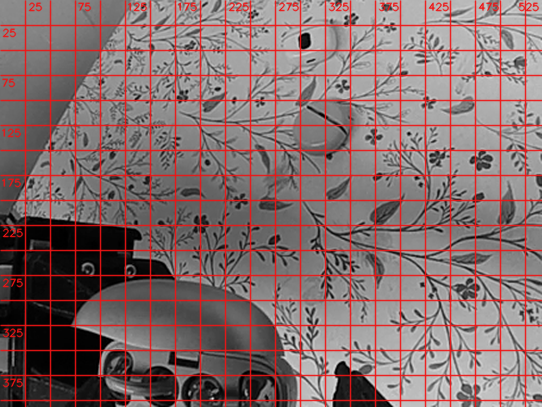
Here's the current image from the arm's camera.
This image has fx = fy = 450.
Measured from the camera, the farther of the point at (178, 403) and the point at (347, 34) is the point at (347, 34).
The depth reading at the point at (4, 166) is 64.1 cm.
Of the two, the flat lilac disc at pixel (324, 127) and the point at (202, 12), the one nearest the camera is the flat lilac disc at pixel (324, 127).
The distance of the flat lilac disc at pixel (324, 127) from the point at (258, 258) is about 12.3 cm.
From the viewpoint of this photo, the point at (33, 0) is 57.2 cm away.
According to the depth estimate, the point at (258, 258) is 37.8 cm from the camera.
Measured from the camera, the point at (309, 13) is 44.3 cm away.
